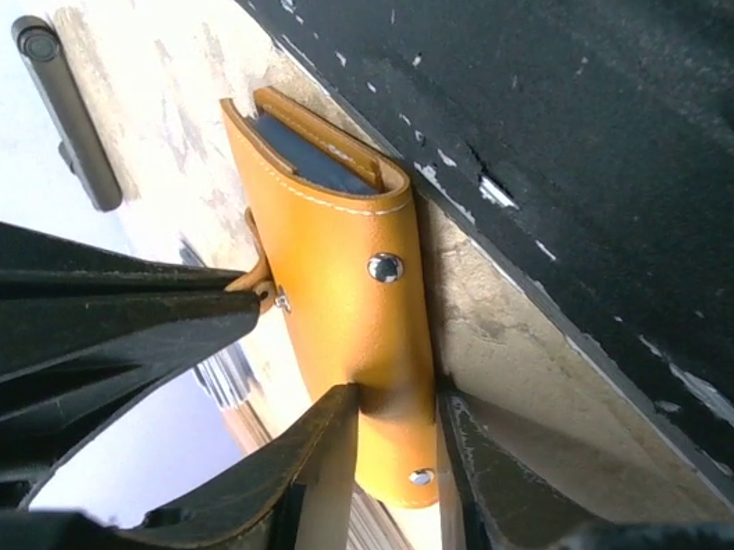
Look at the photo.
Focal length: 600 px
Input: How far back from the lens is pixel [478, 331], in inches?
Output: 4.7 in
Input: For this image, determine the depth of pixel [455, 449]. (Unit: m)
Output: 0.100 m
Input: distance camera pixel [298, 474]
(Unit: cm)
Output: 8.9 cm
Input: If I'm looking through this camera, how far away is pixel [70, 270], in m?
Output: 0.166 m
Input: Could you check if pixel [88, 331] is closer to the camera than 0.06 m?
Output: no
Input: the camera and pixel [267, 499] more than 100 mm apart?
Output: no
